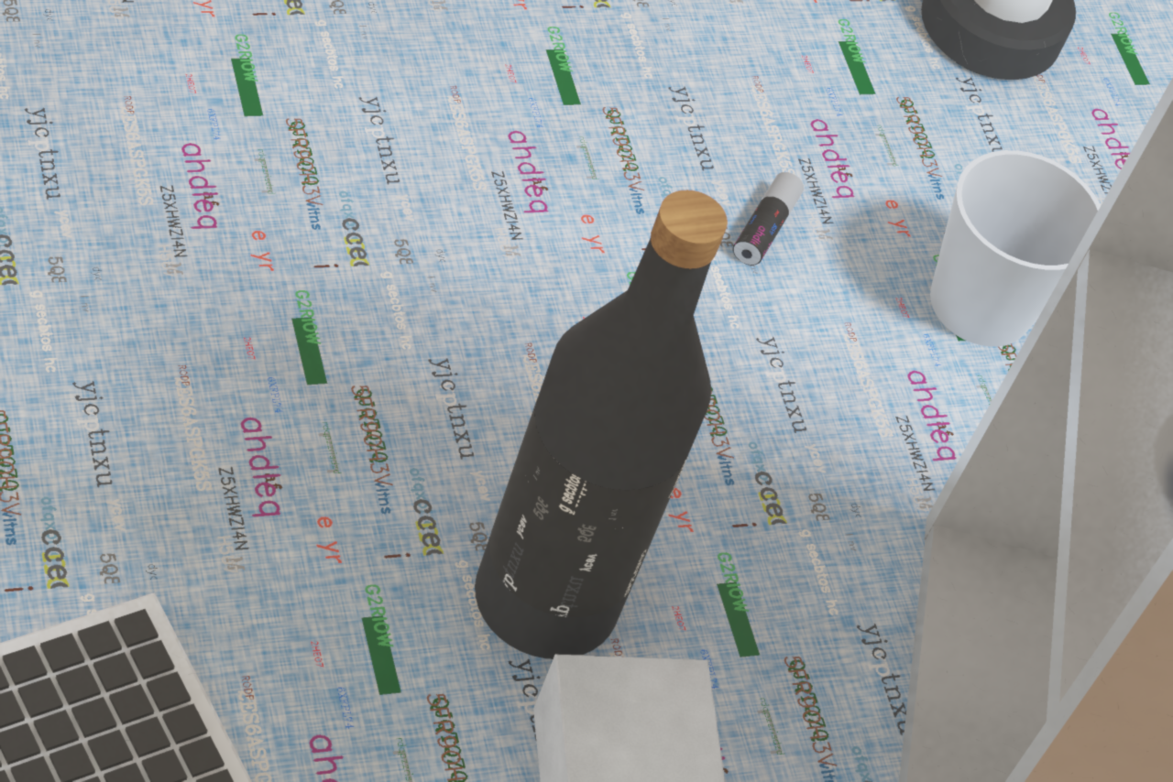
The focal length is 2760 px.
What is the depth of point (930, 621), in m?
1.440
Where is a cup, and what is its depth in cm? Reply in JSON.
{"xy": [1019, 224], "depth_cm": 159.6}
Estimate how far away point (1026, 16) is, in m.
1.706
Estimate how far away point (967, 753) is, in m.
1.395
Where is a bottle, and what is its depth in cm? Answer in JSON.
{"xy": [604, 448], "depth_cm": 125.4}
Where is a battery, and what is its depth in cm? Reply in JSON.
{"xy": [768, 218], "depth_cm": 158.5}
